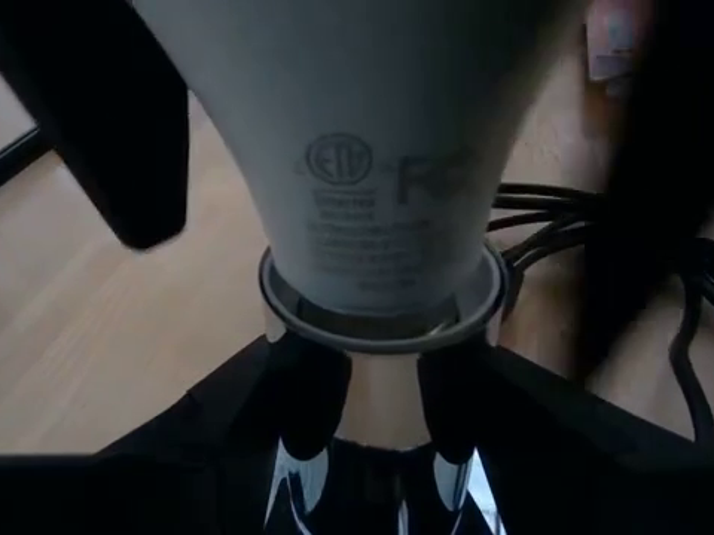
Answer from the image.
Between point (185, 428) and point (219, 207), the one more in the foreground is point (185, 428).
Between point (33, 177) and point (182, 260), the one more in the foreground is point (182, 260).
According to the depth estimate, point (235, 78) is 51 mm from the camera.
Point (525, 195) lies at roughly 256 mm from the camera.
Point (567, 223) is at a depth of 224 mm.
